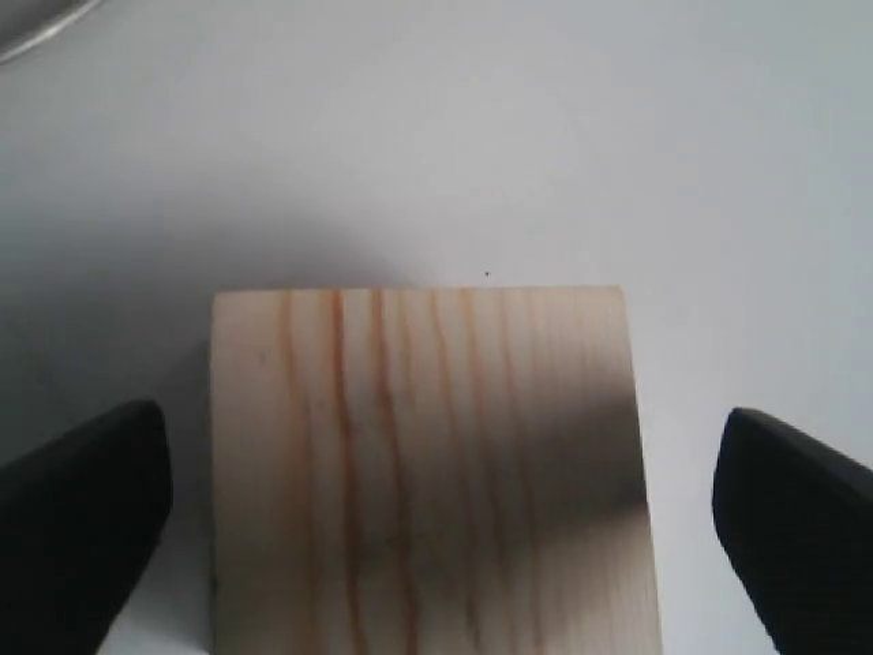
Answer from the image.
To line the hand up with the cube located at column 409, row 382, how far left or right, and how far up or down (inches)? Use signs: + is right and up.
(-0.2, 0.8)
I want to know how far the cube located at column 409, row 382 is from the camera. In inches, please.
4.4
